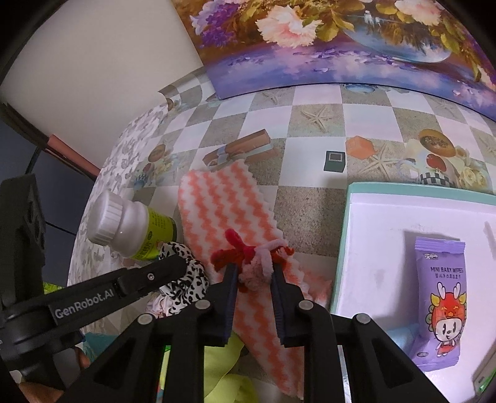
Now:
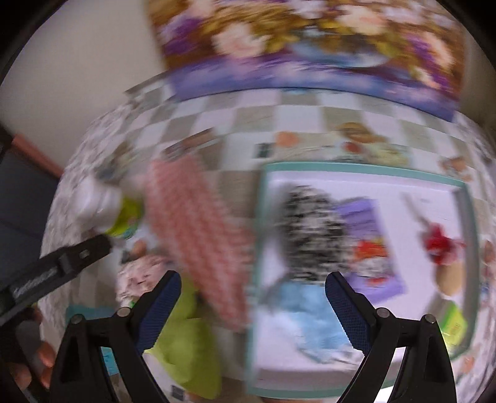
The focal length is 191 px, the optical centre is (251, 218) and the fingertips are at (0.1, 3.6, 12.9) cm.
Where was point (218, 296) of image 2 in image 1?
[269, 353]
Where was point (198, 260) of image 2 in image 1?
[246, 308]
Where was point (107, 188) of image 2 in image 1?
[128, 205]
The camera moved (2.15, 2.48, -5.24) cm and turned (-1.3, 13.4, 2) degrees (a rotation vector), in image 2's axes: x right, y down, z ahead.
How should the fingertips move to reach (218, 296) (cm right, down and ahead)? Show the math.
Match in image 1: (269, 353)
Lens distortion: too large to triangulate
Depth by eye ~ 17.7 cm
Right of the camera ~ -3.2 cm
Down from the camera ~ 7.8 cm
Offset = (right, down, depth) - fingertips = (-3.2, 7.8, 17.7) - (0.1, 3.6, 12.9) = (-3.3, 4.2, 4.8) cm
Is that point where the fingertips would close? no
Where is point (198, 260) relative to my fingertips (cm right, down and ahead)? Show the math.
Match in image 1: (246, 308)
Lens distortion: too large to triangulate
Depth by eye ~ 18.6 cm
Right of the camera ~ -5.4 cm
Down from the camera ~ 4.3 cm
Offset = (right, down, depth) - fingertips = (-5.4, 4.3, 18.6) - (0.1, 3.6, 12.9) = (-5.5, 0.7, 5.7) cm
Is that point where the fingertips would close? no
